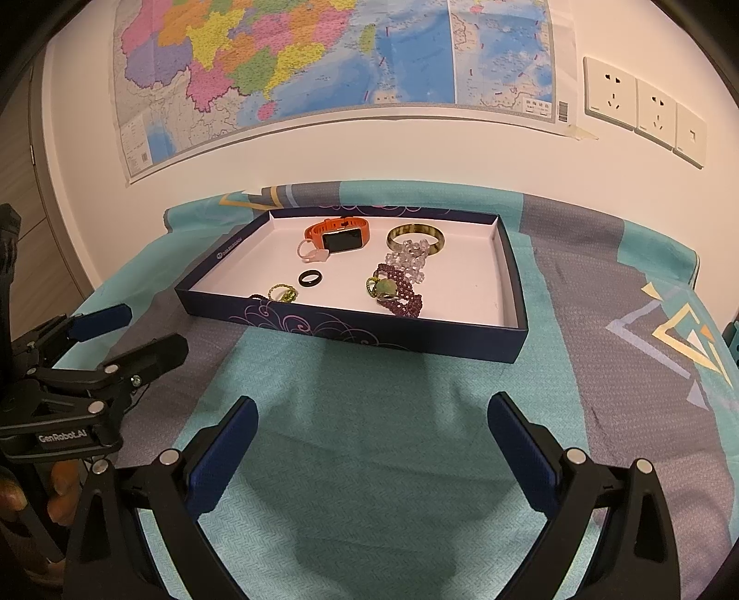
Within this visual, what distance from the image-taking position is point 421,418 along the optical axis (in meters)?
0.15

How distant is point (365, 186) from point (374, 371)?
0.944 ft

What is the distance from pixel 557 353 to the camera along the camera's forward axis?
173 millimetres

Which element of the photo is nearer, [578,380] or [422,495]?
[422,495]

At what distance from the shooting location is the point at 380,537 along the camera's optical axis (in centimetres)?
10.4

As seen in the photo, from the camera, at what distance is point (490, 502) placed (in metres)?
0.11

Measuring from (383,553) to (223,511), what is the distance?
87 mm

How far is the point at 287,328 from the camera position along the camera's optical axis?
21.0cm

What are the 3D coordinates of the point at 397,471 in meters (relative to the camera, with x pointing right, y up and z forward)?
(0.014, -0.078, 0.129)

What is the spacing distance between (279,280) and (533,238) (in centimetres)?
28.6

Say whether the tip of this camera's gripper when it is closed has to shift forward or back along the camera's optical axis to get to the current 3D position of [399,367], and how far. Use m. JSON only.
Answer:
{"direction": "forward", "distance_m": 0.052}

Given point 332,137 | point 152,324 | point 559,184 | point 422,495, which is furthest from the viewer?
point 332,137

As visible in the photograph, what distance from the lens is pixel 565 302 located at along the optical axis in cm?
20.9

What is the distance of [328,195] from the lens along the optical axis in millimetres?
383

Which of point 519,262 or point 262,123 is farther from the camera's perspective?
point 262,123

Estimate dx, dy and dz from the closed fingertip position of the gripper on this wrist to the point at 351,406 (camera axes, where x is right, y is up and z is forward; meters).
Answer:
(-0.013, -0.015, 0.033)

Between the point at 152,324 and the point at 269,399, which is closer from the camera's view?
the point at 269,399

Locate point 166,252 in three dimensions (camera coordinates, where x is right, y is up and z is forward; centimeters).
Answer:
(-35.1, 11.4, 38.2)

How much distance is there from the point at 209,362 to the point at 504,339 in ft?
0.70

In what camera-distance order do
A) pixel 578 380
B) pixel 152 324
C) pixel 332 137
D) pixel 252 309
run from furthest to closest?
pixel 332 137 → pixel 152 324 → pixel 252 309 → pixel 578 380

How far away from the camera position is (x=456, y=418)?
149 millimetres

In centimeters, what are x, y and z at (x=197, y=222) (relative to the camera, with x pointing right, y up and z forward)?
(-34.9, 19.4, 46.9)

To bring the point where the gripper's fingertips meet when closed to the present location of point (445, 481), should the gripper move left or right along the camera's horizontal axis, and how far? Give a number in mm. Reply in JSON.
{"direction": "right", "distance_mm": 36}

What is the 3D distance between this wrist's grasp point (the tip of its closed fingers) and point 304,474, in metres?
0.06

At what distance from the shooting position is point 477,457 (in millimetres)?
129

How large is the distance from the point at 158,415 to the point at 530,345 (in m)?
0.28

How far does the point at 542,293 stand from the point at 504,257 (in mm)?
50
